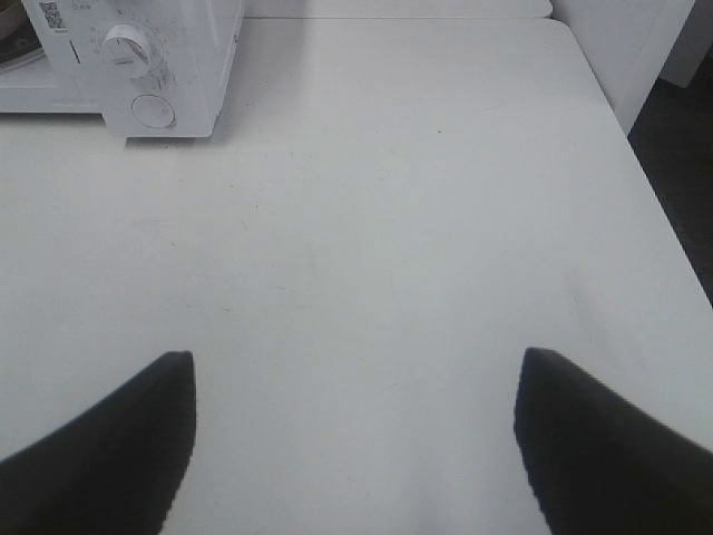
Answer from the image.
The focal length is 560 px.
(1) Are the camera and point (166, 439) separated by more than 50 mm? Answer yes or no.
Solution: yes
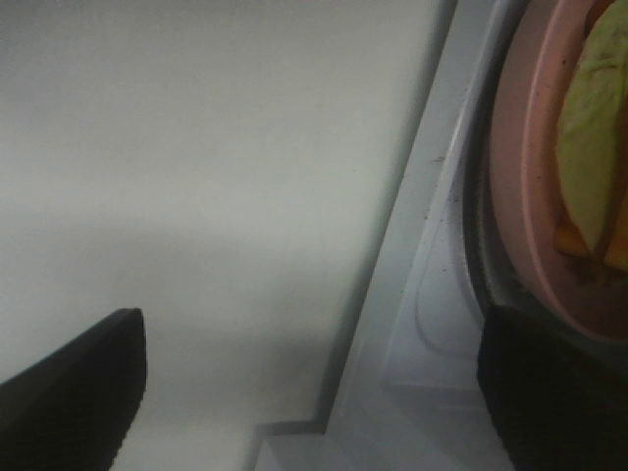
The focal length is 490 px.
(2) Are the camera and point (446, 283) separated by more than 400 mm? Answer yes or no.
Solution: no
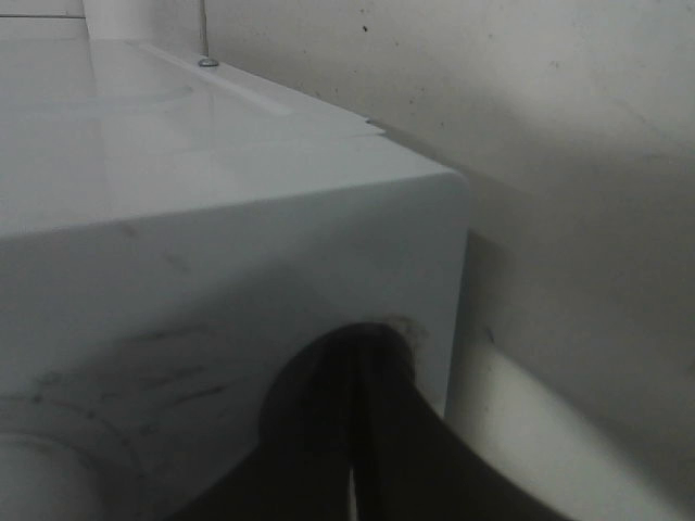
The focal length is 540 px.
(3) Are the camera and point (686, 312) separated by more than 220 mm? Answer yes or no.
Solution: no
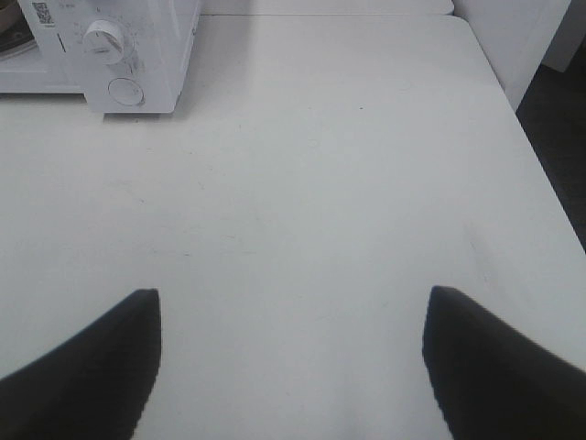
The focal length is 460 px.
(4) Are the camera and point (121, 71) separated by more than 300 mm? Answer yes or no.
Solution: yes
